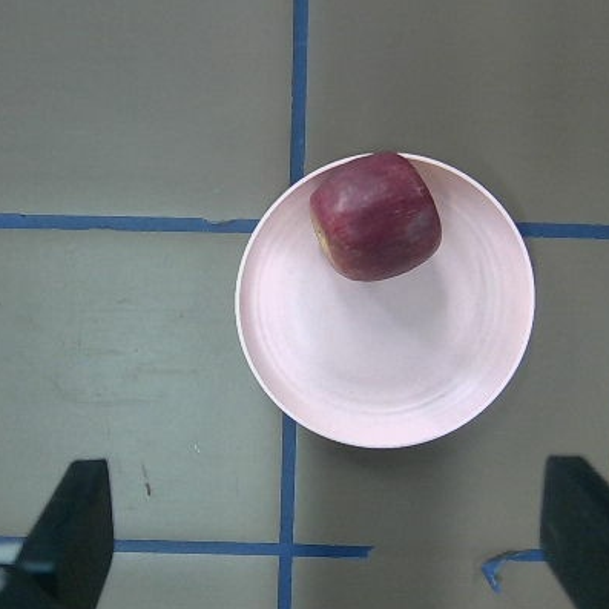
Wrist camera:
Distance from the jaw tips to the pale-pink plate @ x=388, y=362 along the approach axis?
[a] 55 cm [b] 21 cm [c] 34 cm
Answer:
[c]
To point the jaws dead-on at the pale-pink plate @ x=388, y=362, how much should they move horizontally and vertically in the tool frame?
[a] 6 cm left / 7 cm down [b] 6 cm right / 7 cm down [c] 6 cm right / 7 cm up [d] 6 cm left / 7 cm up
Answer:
[b]
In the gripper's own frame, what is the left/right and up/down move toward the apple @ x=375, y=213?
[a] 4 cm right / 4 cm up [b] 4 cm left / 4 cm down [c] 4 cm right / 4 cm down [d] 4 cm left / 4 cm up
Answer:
[a]
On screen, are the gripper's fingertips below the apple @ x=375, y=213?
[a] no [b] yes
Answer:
[b]
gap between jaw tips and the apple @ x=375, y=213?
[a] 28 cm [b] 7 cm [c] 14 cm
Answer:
[a]
